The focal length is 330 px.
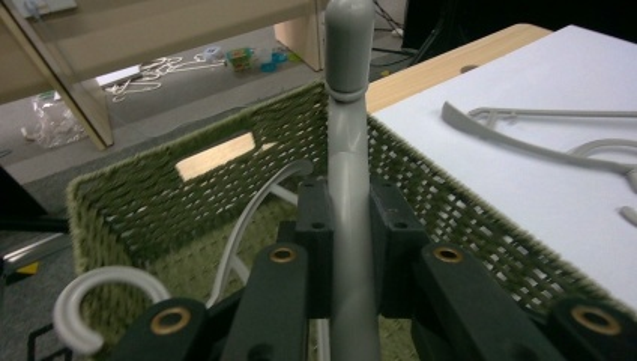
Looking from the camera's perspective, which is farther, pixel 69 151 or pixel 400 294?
pixel 69 151

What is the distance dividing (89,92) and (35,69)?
0.361 metres

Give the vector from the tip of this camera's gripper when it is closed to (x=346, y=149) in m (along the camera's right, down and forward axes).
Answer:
(0.001, -0.019, 0.008)

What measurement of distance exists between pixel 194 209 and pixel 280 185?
0.314 feet

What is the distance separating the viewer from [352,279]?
8.6 centimetres

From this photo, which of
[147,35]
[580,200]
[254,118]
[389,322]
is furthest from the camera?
[147,35]

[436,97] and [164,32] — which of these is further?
[164,32]

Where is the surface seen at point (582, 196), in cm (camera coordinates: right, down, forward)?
(29.6, 1.7, 36.3)

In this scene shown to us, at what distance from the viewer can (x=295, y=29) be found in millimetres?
1850

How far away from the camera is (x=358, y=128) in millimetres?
128

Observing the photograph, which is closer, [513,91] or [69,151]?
[513,91]

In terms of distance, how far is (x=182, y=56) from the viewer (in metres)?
2.138

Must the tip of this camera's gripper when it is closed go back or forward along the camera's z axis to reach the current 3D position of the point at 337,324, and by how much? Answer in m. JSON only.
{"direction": "back", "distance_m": 0.031}

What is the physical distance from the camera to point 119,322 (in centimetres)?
22.1

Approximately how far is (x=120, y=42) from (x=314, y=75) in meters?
0.949

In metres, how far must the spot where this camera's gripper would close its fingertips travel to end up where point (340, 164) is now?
0.014

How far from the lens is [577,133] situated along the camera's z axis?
1.425 feet

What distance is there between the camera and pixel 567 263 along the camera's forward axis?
18.7cm

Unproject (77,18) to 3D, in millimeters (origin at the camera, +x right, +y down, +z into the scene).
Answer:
(-895, -600, 1198)

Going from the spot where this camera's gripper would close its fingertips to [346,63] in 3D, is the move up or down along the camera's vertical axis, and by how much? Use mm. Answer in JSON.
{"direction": "up", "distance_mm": 49}

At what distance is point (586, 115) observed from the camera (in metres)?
0.432

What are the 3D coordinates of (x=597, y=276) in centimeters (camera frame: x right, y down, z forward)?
(25.9, 8.8, 30.1)

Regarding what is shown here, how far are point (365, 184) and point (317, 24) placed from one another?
1748mm

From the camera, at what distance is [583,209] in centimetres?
35.1

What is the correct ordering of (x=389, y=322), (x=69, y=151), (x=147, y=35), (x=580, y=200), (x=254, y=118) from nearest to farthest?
(x=389, y=322)
(x=254, y=118)
(x=580, y=200)
(x=147, y=35)
(x=69, y=151)

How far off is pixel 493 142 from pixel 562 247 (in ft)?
0.530

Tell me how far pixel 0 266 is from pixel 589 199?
1555mm
